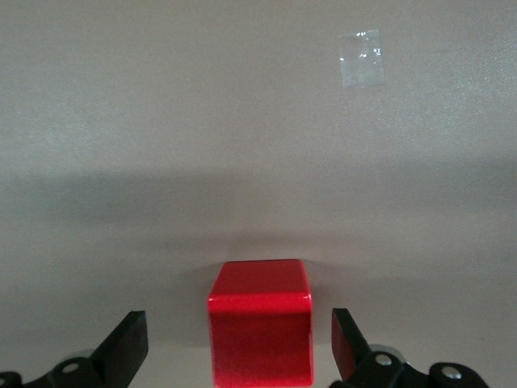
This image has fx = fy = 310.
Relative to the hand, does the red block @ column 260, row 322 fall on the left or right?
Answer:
Right
